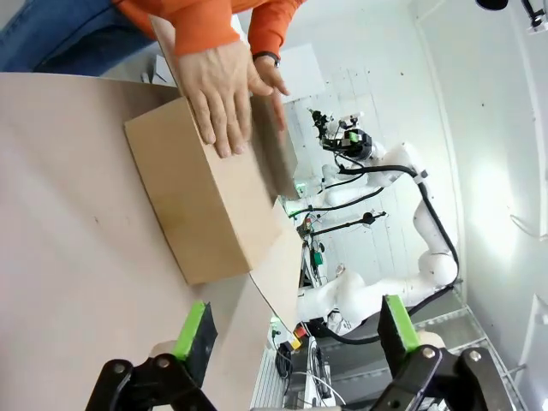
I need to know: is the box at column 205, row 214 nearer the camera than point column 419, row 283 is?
yes

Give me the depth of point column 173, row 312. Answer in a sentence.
From where the picture was taken, point column 173, row 312 is about 1.3 feet away.

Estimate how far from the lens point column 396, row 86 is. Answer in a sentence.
Point column 396, row 86 has a depth from the camera of 9.6 feet.

